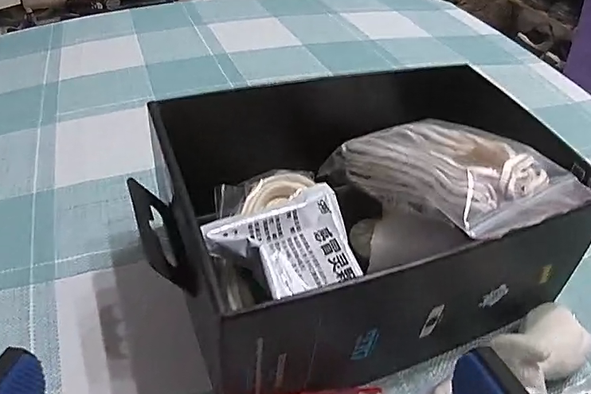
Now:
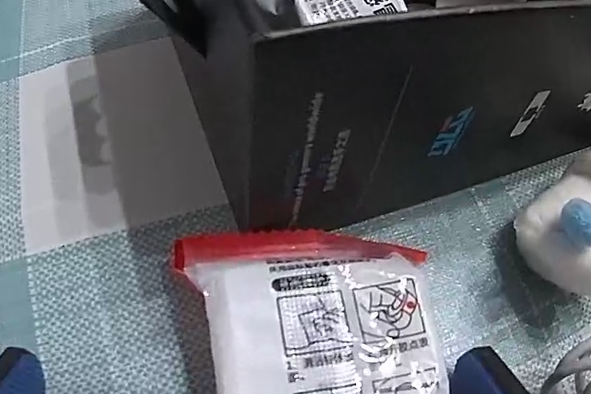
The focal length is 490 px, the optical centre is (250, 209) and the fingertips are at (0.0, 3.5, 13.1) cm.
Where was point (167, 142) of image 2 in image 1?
[170, 343]
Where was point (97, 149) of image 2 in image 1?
[118, 345]
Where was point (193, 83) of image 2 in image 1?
[189, 306]
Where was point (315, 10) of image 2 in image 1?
[278, 248]
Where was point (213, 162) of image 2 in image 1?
[203, 363]
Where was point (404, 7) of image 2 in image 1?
[344, 241]
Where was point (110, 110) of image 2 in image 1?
[127, 316]
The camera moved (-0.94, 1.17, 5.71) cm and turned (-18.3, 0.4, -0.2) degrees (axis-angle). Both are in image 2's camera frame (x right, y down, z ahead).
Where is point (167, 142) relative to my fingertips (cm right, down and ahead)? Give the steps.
Same point in image 1: (170, 343)
Lens distortion: too large to triangulate
Estimated depth ≈ 14.8 cm
Right of the camera = (x - centre x) · depth / focal length = (167 - 250) · 14.8 / 490 = -2.5 cm
Down from the camera = (y - centre y) · depth / focal length = (142 - 209) · 14.8 / 490 = -2.0 cm
From the fingertips = (right, down, depth) - fingertips = (-2.5, -2.0, 14.8) - (0.0, 3.5, 13.1) = (-2.5, -5.5, 1.7) cm
Between the fingers? no
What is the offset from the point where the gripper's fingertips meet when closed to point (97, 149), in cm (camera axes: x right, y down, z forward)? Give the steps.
Same point in image 1: (118, 345)
Lens distortion: too large to triangulate
Estimated depth ≈ 14.7 cm
Right of the camera ≈ -4.8 cm
Down from the camera ≈ -1.9 cm
From the fingertips = (right, down, depth) - fingertips = (-4.8, -1.9, 14.7) - (0.0, 3.5, 13.1) = (-4.8, -5.4, 1.6) cm
Between the fingers? no
